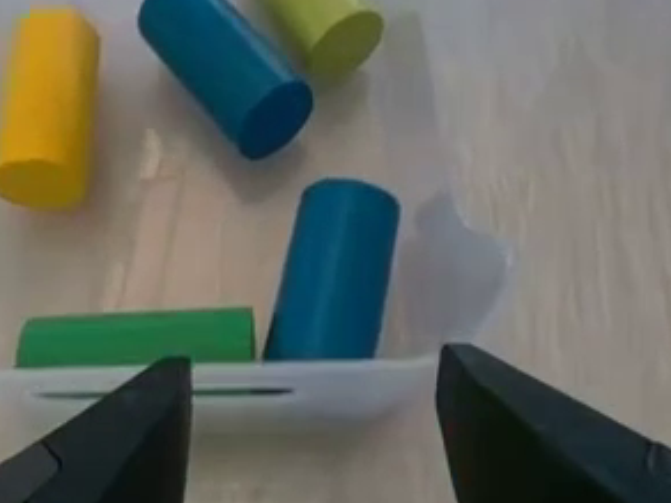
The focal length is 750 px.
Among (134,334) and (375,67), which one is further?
(375,67)

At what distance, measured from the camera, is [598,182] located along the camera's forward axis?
0.818 ft

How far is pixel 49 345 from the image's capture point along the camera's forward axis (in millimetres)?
177

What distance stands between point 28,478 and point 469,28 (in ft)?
0.811

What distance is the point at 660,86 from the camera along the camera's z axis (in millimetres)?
268

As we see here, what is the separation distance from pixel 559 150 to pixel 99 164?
0.494ft

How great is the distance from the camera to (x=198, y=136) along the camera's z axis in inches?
9.80

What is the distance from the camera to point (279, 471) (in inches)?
7.97

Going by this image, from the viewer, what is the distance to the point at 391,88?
0.262 metres

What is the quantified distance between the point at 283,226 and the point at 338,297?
0.052 meters

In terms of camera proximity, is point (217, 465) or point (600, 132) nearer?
point (217, 465)

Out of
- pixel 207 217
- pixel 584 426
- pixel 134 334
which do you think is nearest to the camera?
pixel 584 426

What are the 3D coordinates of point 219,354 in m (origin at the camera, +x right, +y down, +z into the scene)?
(-0.028, 0.025, 0.178)

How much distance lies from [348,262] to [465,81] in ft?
0.332

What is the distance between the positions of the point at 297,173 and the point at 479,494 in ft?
0.535

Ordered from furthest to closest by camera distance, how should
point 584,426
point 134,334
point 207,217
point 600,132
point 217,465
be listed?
point 600,132 → point 207,217 → point 217,465 → point 134,334 → point 584,426

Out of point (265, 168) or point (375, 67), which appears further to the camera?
point (375, 67)

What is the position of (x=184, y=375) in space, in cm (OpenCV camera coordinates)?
(-1.9, 1.6, 9.3)

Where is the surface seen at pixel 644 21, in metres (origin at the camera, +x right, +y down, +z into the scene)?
(0.107, -0.081, 0.281)

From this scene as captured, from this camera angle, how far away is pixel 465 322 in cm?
22.5

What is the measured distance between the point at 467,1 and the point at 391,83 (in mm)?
48

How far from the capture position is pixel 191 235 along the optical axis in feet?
0.762

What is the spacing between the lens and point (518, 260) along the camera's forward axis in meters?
0.235
